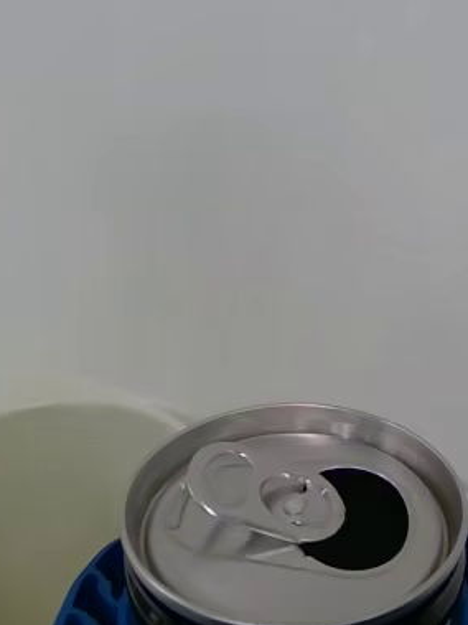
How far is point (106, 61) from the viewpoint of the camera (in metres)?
0.32

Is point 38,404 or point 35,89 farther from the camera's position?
point 38,404

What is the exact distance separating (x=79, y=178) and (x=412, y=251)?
0.18 m

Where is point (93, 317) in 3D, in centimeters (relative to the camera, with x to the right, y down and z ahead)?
(-7.8, 0.3, 37.1)

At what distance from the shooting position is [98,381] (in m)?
0.40

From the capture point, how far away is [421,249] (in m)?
0.27

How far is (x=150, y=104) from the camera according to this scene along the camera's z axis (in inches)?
12.53

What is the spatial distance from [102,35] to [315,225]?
5.48 inches

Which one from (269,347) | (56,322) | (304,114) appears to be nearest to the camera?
(304,114)

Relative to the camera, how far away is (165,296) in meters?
0.34

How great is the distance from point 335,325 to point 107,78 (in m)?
0.16

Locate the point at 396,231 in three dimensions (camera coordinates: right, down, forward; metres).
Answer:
(0.070, -0.035, 0.276)

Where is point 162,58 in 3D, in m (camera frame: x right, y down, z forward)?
(-0.033, -0.119, 0.309)

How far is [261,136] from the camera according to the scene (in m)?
0.30

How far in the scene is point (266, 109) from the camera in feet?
0.96

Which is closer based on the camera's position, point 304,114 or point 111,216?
point 304,114

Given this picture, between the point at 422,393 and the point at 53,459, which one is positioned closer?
the point at 422,393

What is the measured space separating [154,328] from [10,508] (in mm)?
157

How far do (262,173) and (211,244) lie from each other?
0.146ft

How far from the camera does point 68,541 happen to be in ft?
1.38

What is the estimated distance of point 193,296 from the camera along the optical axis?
1.098 ft

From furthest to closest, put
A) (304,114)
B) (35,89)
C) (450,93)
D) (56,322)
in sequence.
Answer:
(56,322) > (35,89) > (304,114) > (450,93)

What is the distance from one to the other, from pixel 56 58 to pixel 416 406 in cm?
24.6
